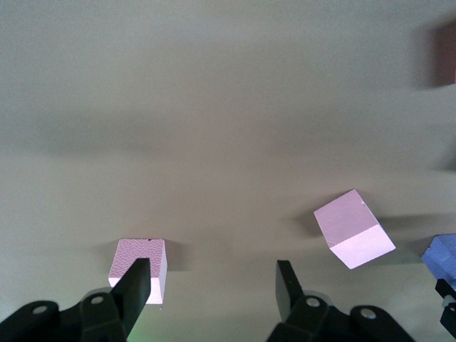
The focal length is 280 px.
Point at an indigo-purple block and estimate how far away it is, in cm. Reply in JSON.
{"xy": [439, 256], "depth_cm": 41.3}
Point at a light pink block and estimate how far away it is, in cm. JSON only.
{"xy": [355, 236], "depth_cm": 30.8}
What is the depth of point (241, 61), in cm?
24.3
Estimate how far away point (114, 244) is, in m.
0.375
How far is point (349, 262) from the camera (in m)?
0.336
